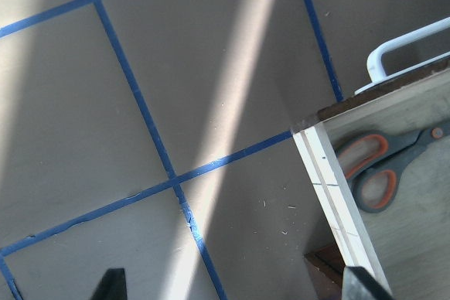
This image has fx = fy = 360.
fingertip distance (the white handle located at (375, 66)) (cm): 26
